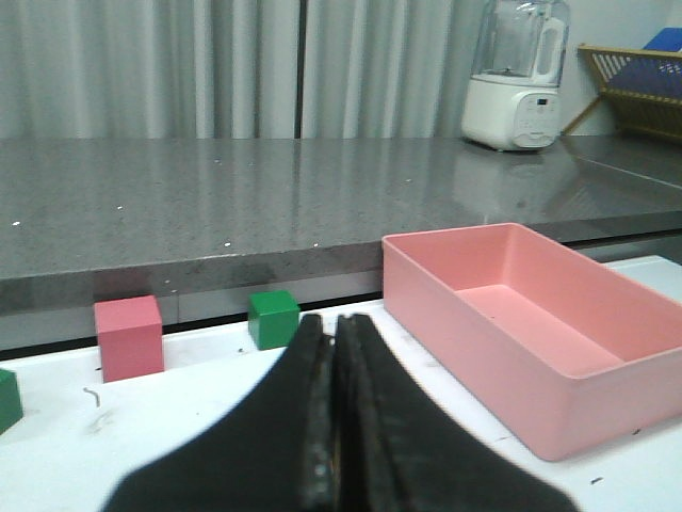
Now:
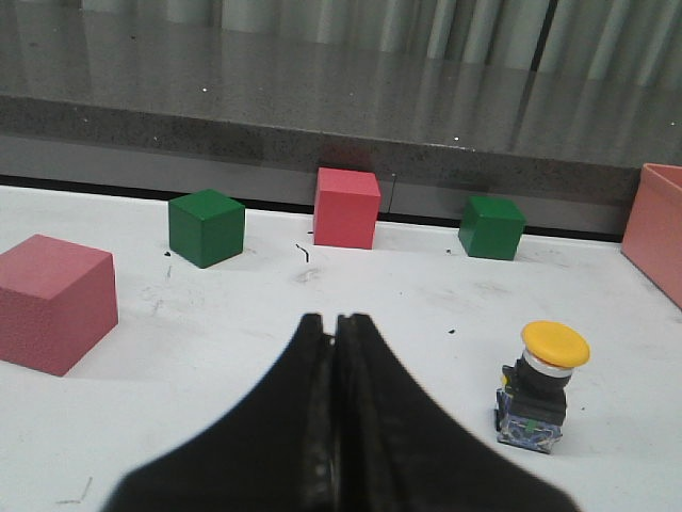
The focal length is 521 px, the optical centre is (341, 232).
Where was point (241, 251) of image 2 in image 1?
[22, 415]
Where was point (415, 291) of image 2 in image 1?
[211, 407]
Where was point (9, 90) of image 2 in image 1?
out of view
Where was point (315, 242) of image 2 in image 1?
[105, 380]
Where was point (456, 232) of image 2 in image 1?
[245, 326]
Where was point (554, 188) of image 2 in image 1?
[320, 269]
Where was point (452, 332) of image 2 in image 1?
hidden
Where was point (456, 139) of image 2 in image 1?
[228, 244]
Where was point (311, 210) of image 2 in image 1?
[96, 343]
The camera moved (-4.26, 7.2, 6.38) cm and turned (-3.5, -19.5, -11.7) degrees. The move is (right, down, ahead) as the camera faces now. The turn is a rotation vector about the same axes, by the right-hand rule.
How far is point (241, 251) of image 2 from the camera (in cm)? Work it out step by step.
Match in image 1: (22, 415)
Lens distortion: small
With the camera's turn undone = (22, 415) rotated by (3.5, 19.5, 11.7) degrees = (211, 316)
Parallax in y = 316 - 251 = 65 px
Pixels from centre = 316 - 232 = 84 px
Depth = (focal length * move down - pixels from centre * move ahead) / parallax = (521 * 7.2 - 84 * 6.38) / 65 = (3751.2 - 535.92) / 65 = 3215.28 / 65 = 49.5 cm
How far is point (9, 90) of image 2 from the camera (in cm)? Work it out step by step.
Match in image 1: out of view, so can't triangulate
Depth by eye ≈ 52.2 cm
